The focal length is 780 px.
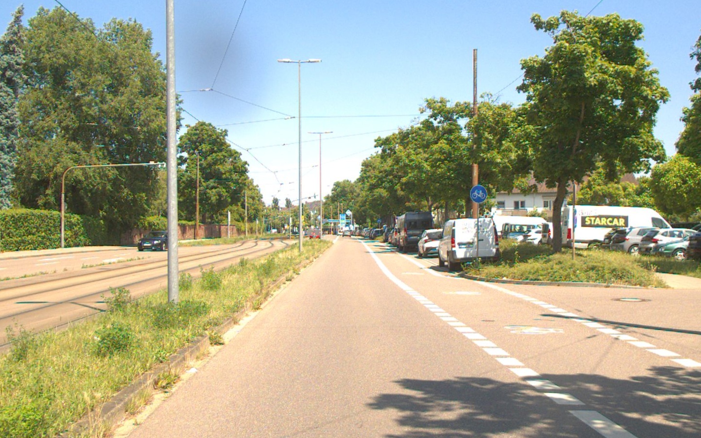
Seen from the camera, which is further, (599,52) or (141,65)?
(141,65)

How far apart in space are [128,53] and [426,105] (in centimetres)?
2508

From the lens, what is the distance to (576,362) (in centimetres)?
938

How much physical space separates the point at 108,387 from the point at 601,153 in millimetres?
21209

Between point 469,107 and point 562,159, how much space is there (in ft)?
68.1

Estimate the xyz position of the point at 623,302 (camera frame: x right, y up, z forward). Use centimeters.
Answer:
(575, -168, 1638)

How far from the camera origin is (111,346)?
26.7 ft

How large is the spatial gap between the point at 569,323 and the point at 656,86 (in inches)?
488

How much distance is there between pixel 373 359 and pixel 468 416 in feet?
9.30

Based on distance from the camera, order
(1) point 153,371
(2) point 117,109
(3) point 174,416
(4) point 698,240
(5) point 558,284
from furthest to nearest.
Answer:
(2) point 117,109, (4) point 698,240, (5) point 558,284, (1) point 153,371, (3) point 174,416

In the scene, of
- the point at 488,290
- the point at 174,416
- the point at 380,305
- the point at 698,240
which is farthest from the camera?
the point at 698,240

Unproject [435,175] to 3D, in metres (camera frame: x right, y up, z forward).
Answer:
(5.24, 2.57, 47.94)

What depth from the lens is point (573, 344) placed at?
10688 mm

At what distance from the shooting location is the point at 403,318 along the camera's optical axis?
13390 mm

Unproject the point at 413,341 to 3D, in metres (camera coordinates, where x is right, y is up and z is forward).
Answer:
(0.88, -1.63, 10.85)

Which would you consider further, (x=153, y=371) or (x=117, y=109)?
(x=117, y=109)

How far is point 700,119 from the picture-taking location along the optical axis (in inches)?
962

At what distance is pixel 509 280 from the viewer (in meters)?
23.1

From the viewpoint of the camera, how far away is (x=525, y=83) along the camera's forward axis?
24378 mm

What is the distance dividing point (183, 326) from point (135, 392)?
12.4 ft

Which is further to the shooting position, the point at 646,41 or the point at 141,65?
the point at 141,65

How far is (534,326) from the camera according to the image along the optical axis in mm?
12599

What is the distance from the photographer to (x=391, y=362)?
9.02 meters
